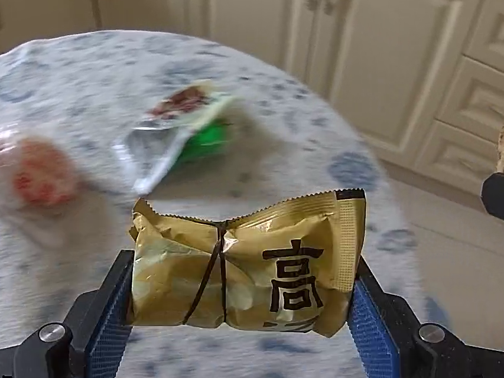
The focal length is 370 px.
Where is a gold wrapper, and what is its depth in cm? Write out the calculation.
Pixel: (279, 269)
Edges: (134, 257), (356, 263)
Apparent span = sqrt((356 - 134)**2 + (263 - 257)**2) = 222 px
Real span ~ 6.1 cm
Depth = focal length * real span / apparent span = 370 * 6.1 / 222 = 10.2 cm
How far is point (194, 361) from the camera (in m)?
0.186
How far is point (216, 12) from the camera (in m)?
1.043
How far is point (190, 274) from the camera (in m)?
0.093
